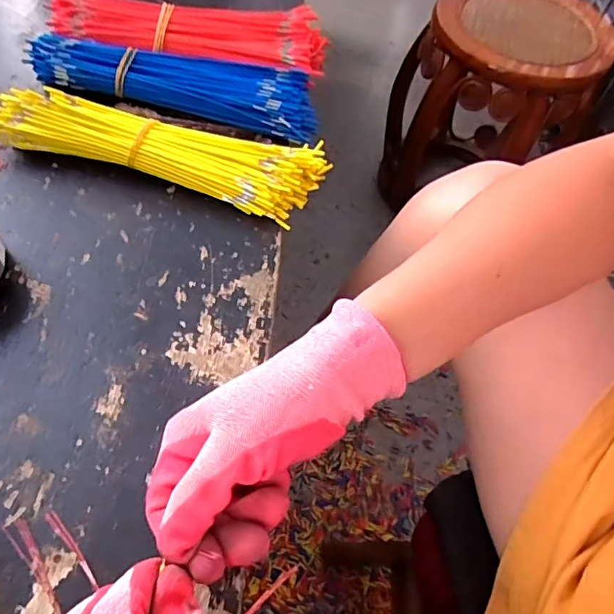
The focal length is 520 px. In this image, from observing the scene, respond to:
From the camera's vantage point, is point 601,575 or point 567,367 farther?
point 567,367

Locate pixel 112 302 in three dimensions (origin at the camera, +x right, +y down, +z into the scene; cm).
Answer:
(-13.7, -0.3, 35.2)

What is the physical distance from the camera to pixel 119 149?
0.41 m

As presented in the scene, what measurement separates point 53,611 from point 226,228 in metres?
0.28

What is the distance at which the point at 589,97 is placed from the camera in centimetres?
94.6

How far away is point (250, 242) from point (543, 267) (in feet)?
0.66

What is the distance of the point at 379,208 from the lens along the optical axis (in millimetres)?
1227

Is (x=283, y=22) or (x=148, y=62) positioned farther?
(x=283, y=22)

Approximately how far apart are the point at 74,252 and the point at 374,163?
0.99 meters

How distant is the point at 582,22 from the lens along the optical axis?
100.5 centimetres

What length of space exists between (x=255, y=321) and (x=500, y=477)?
0.807ft

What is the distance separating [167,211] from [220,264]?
0.221 ft

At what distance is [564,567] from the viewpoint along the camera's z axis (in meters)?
0.37

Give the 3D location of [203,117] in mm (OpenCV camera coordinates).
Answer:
(-92, -164, 461)

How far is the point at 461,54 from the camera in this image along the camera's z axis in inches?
37.03

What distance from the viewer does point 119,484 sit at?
0.929ft

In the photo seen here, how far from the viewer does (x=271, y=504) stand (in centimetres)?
23.0

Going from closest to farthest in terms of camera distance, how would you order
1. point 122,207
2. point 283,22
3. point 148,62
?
point 122,207 < point 148,62 < point 283,22

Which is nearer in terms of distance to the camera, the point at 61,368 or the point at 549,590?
the point at 61,368

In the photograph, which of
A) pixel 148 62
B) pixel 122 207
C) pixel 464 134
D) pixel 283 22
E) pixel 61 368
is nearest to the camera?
pixel 61 368

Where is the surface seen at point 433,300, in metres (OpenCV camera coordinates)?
(0.062, -0.002, 0.270)

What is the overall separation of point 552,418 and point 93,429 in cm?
33.5

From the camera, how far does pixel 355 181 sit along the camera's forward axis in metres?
1.24
